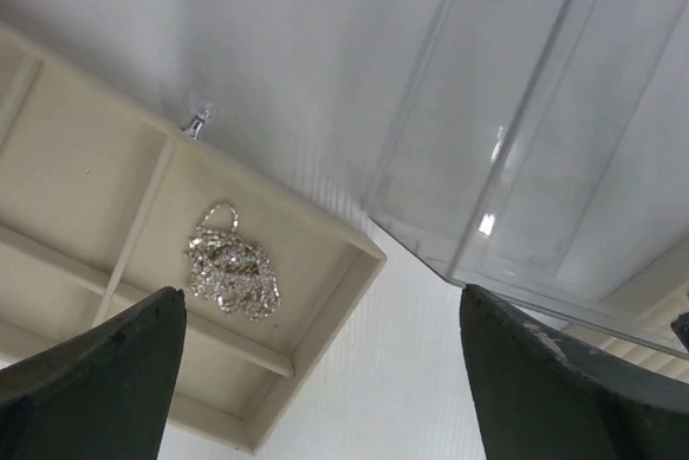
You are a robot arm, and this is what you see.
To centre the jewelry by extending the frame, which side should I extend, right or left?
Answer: Left.
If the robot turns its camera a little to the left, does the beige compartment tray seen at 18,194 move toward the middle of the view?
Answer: Yes.
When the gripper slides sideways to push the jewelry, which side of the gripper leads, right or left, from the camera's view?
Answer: Left.
